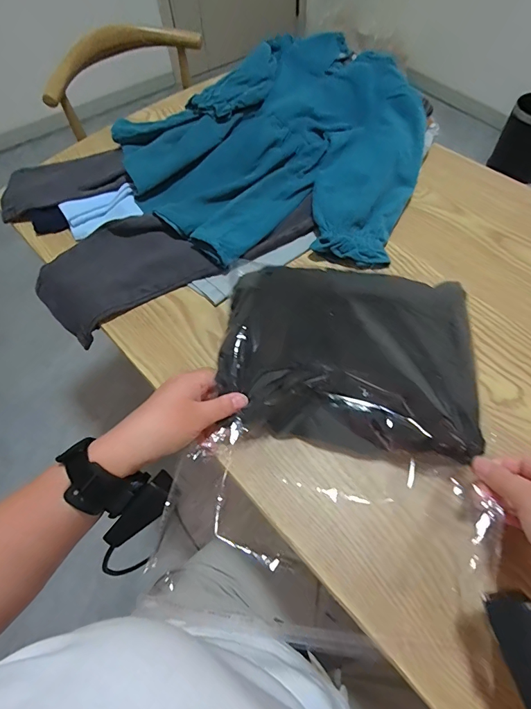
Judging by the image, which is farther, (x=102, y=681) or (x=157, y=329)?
(x=157, y=329)

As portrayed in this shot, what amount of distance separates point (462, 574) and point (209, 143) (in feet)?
2.063

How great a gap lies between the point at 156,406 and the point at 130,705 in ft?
0.651

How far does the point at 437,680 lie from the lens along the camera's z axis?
29.9 cm

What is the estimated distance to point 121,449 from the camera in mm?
322

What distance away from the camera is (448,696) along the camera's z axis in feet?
0.964

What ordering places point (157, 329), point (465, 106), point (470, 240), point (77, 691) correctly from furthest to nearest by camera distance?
point (465, 106), point (470, 240), point (157, 329), point (77, 691)

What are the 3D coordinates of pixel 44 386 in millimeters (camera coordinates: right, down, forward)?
(-739, 108, 1291)

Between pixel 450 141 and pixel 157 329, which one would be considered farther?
pixel 450 141

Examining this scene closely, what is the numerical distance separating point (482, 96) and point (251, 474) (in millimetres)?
2479

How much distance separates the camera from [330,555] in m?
0.343

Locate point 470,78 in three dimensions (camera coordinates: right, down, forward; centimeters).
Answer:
(106.2, -142.8, 200.5)

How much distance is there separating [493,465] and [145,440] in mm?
295

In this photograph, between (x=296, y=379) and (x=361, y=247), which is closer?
(x=296, y=379)

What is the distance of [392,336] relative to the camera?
382mm

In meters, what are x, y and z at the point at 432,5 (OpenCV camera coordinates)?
(0.822, -1.711, 1.900)

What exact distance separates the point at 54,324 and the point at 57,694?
1.396 metres

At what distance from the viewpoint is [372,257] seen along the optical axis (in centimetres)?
49.7

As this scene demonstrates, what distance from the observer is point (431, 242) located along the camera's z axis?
1.735ft

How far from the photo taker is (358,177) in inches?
21.46

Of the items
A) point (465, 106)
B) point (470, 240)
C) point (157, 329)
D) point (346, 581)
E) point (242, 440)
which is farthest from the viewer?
point (465, 106)

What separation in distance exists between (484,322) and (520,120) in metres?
1.612

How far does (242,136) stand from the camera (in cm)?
58.6
